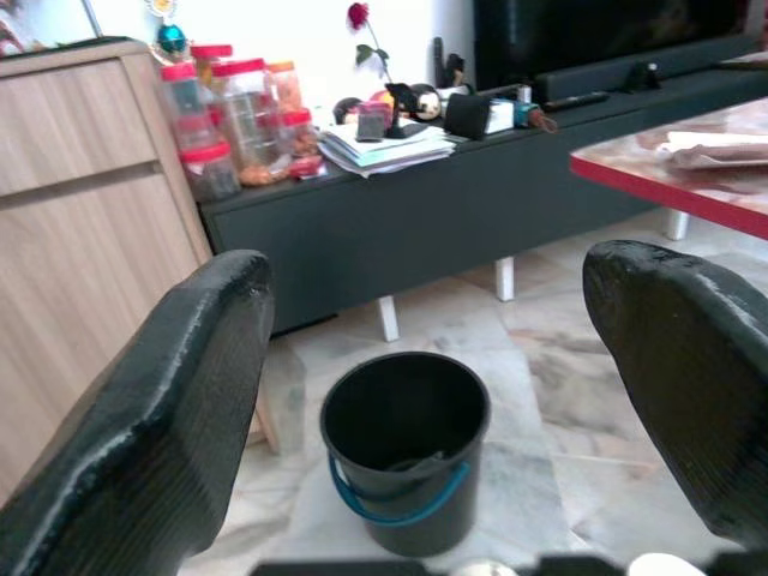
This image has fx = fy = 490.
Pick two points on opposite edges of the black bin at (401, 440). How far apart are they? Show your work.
Actual span: about 35.4 cm
Edge pixels: (385, 548), (415, 353)
Span in the image = sqrt((415 - 385)^2 + (548 - 353)^2) = 197 px
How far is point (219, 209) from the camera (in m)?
1.002
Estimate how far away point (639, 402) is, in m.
0.089
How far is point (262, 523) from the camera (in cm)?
97.5
